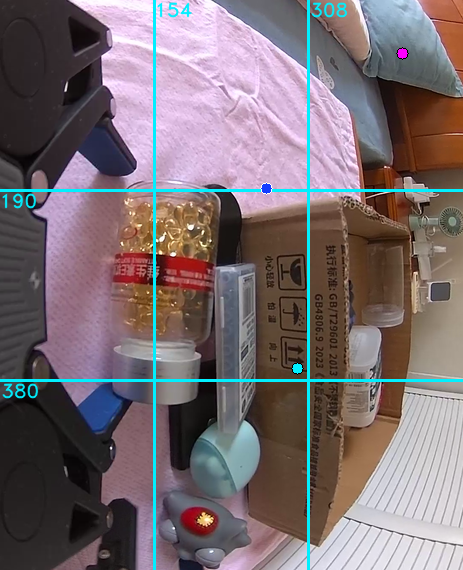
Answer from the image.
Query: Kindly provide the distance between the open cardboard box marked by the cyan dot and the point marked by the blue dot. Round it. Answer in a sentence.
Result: The estimated distance from the point marked by the blue dot to the open cardboard box marked by the cyan dot is 0.13m.
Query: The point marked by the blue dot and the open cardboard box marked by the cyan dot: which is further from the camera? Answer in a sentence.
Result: Of the point marked by the blue dot and the open cardboard box marked by the cyan dot, the one sitting further away is the point marked by the blue dot.
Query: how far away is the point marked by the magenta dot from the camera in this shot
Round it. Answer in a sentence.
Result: The point marked by the magenta dot sits 0.65m from the camera.
